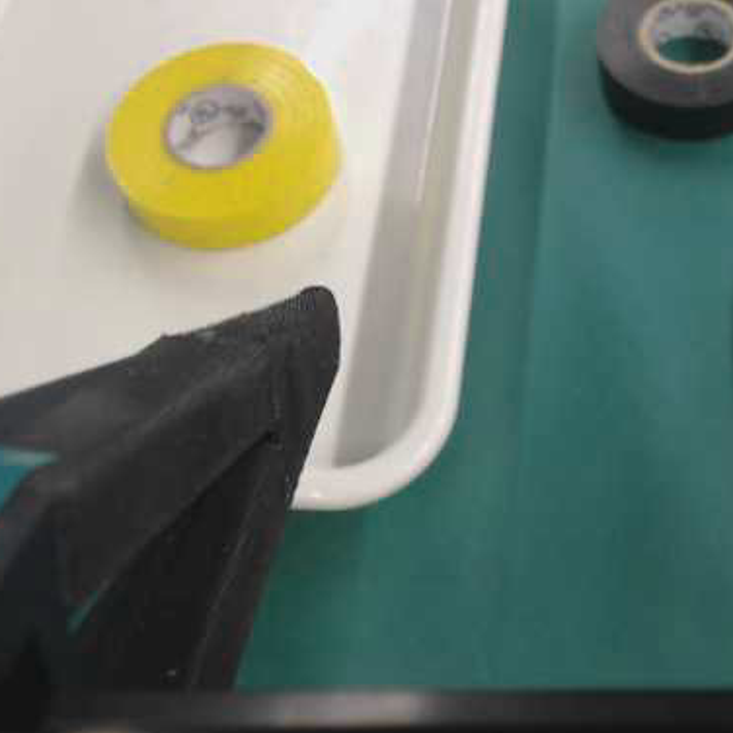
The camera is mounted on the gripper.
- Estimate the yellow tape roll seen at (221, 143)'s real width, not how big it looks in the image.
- About 7.4cm
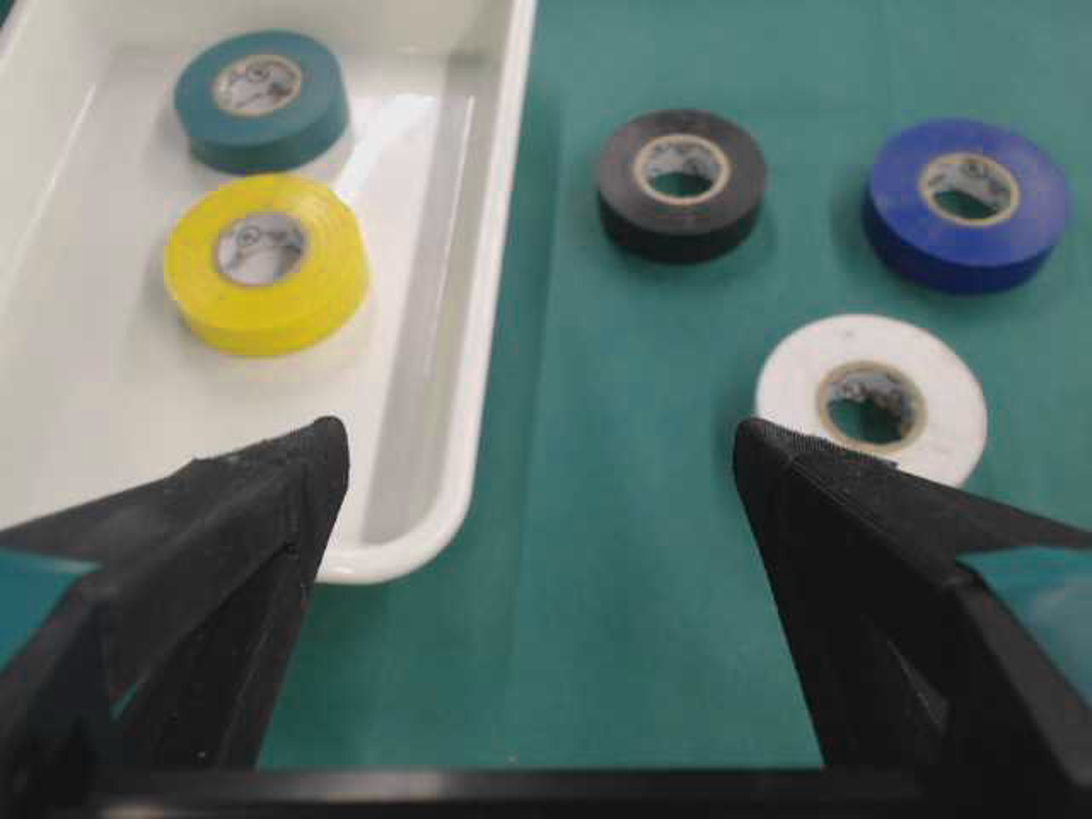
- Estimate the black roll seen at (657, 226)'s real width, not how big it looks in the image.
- About 6.4cm
